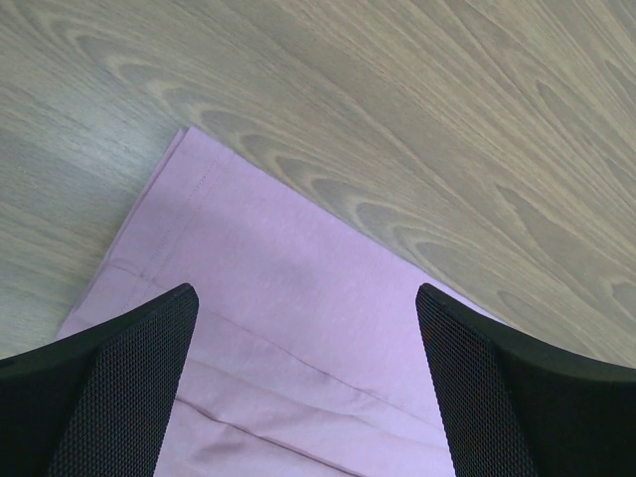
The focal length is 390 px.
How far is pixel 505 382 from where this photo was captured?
0.256ft

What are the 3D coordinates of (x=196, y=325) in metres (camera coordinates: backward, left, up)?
(-0.228, 0.073, -0.048)

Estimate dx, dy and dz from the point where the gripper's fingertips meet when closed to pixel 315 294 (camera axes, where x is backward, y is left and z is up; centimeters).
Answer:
(-10.7, -0.3, -1.5)

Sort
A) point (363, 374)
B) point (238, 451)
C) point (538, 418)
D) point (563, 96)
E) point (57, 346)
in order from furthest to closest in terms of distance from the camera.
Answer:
1. point (563, 96)
2. point (363, 374)
3. point (238, 451)
4. point (57, 346)
5. point (538, 418)

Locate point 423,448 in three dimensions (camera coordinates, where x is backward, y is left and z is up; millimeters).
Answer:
(-306, -82, -163)

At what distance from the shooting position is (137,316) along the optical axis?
108 mm

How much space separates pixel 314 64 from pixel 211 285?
0.492 ft

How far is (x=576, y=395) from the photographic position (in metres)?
0.056

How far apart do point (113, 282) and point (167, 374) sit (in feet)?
0.363

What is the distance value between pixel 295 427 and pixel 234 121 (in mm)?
200

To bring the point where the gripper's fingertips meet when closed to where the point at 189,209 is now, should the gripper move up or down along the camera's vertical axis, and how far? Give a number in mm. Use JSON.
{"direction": "up", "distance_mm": 38}

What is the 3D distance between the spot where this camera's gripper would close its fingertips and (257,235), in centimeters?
9.6

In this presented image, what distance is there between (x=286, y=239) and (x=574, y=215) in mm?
275

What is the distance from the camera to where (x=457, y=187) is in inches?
11.59

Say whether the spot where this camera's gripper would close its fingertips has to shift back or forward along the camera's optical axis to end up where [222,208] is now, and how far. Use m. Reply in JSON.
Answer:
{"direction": "forward", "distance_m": 0.078}

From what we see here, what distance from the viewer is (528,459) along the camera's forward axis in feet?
0.233

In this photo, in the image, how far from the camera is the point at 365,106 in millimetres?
258

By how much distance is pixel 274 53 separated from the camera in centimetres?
23.1

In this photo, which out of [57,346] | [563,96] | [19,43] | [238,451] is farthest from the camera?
[563,96]

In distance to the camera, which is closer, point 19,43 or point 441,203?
point 19,43

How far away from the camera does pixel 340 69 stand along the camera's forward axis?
0.815ft

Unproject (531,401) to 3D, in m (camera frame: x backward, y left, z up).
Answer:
(-0.069, -0.038, -0.028)

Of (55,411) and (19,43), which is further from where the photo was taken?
(19,43)

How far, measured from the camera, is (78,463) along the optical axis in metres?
0.078

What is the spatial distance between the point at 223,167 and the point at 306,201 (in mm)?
55

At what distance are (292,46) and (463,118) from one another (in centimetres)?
13.9
